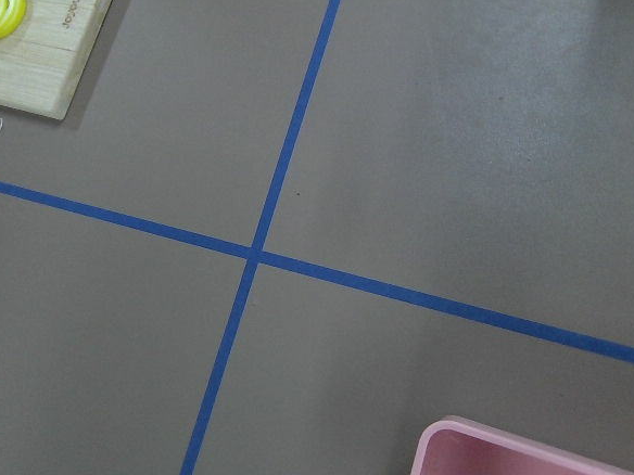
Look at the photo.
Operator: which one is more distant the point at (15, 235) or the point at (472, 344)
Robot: point at (15, 235)
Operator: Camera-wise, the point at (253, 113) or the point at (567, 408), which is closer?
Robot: point at (567, 408)
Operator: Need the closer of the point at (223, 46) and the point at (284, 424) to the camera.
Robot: point at (284, 424)
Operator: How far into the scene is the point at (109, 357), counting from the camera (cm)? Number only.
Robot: 42.4
